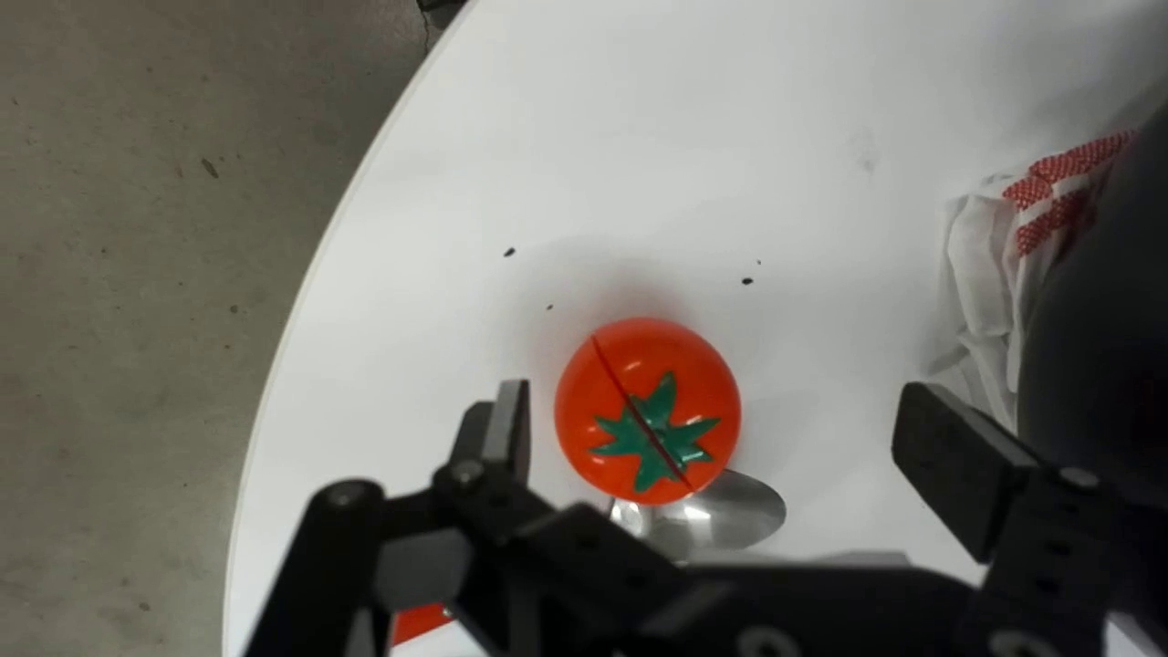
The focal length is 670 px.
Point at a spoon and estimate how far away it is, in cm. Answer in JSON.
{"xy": [730, 515], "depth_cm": 22.7}
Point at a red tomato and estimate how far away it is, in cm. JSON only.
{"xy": [643, 379], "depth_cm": 18.8}
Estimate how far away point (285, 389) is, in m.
0.232
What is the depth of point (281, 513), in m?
0.246
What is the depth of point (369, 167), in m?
0.213
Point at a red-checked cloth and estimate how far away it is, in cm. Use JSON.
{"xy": [985, 255], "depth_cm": 22.0}
